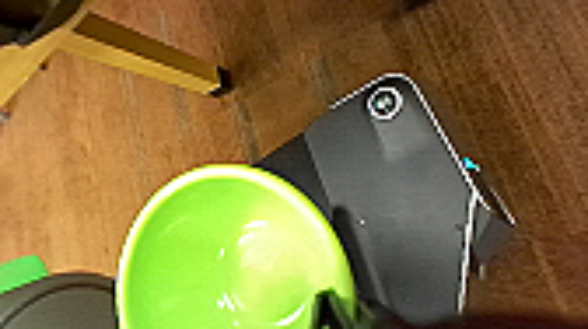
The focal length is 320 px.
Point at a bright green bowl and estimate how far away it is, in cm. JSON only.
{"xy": [232, 257], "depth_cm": 17.8}
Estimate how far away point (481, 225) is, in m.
0.446
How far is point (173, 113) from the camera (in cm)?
129.7
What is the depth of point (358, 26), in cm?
87.2
